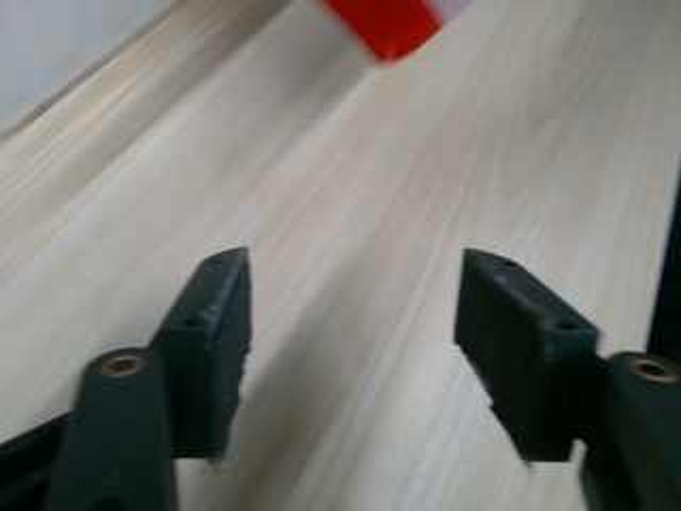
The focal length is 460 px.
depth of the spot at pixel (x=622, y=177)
20.8 centimetres
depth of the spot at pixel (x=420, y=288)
16.1 centimetres
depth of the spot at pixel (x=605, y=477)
6.6 centimetres
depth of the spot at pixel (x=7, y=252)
13.0 centimetres
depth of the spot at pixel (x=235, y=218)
15.3 centimetres
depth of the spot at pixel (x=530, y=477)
14.4 centimetres
